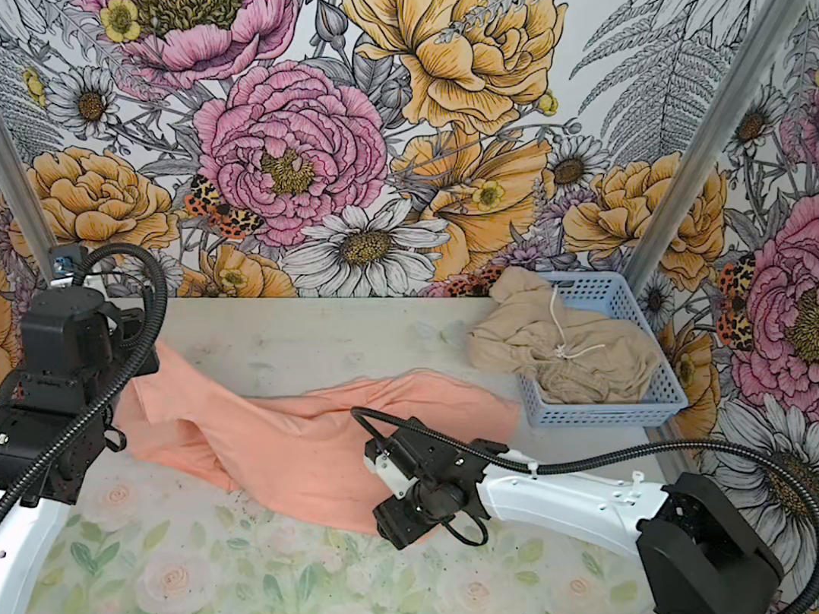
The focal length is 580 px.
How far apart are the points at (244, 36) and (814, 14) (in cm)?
79.6
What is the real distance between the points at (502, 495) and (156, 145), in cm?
80.3
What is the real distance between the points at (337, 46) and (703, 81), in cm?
58.8
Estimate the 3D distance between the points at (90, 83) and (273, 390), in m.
0.598
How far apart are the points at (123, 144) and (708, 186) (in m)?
1.020
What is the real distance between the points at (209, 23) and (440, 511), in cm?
77.1
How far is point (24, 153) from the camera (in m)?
1.008
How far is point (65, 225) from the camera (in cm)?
112.7
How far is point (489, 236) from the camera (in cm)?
115.1
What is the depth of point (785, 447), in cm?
84.6
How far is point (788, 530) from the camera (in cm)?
83.8
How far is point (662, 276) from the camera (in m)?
1.150
